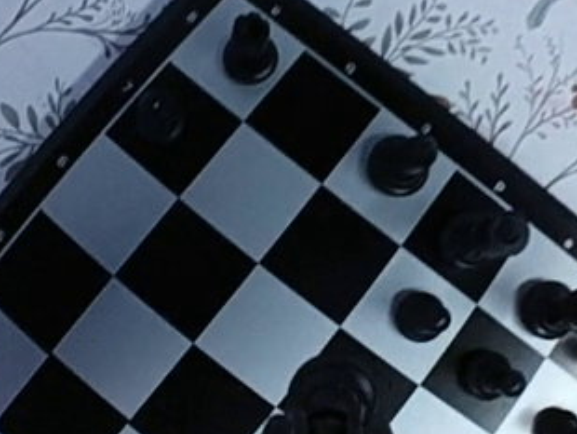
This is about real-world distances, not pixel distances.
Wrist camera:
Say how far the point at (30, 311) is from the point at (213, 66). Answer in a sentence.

They're about 0.098 meters apart.

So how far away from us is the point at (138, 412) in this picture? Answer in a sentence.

Its depth is about 0.186 meters.

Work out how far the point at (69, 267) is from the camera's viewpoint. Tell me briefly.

0.190 meters, roughly.

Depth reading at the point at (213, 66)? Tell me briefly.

Close to 0.200 meters.

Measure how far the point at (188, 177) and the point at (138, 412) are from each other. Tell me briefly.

approx 0.074 meters

